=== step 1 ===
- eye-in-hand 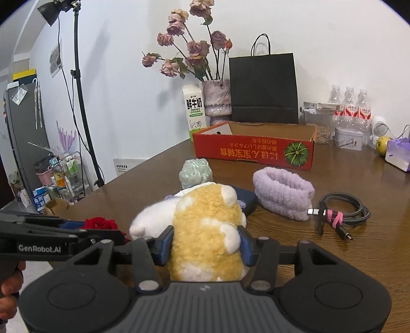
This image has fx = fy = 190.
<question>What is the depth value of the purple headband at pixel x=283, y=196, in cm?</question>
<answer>23.8</answer>
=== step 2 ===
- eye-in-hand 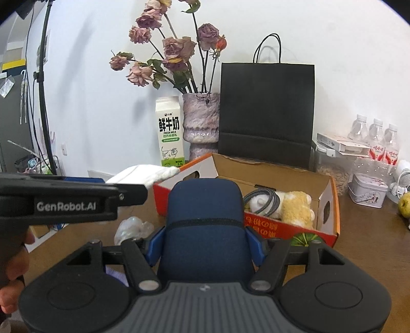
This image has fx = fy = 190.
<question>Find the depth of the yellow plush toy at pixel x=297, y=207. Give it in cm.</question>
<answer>28.9</answer>
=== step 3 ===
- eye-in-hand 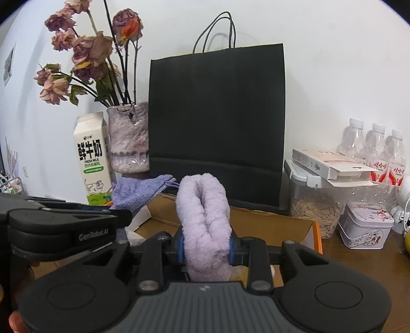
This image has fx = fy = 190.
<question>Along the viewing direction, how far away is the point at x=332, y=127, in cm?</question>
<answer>32.3</answer>
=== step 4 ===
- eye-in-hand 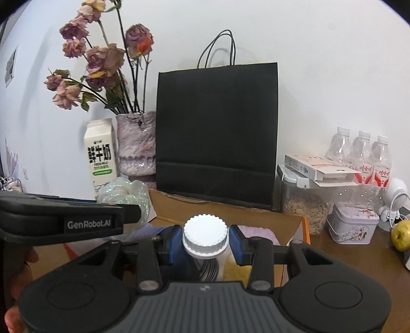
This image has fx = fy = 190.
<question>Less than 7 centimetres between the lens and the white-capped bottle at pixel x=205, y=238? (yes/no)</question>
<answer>no</answer>
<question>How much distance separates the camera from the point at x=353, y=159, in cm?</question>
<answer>34.4</answer>
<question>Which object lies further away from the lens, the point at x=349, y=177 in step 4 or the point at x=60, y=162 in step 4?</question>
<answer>point at x=60, y=162 in step 4</answer>
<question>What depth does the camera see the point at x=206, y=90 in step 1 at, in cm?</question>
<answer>67.6</answer>
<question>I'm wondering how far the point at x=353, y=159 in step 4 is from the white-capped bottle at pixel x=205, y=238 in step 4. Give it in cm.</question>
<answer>41.5</answer>
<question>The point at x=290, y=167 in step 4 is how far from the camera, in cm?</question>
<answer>36.9</answer>
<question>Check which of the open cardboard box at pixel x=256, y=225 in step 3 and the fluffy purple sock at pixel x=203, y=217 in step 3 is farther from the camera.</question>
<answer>open cardboard box</answer>
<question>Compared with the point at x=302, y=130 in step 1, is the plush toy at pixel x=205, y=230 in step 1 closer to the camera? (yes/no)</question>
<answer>yes</answer>
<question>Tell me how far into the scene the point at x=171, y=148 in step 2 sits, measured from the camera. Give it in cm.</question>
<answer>54.7</answer>
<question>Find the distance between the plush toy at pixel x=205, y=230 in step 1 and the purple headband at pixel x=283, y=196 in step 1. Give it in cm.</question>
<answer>16.6</answer>
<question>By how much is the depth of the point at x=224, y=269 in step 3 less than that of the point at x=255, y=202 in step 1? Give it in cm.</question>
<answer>17.1</answer>
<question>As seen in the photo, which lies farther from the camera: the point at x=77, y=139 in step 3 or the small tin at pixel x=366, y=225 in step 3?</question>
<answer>point at x=77, y=139 in step 3</answer>
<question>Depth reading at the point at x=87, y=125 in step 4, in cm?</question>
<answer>39.2</answer>
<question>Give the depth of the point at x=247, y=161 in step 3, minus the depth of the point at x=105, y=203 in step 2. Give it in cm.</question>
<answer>20.1</answer>
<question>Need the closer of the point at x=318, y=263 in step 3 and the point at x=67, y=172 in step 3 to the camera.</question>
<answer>point at x=318, y=263 in step 3</answer>
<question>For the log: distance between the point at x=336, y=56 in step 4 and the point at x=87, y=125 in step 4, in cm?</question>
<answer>63.1</answer>
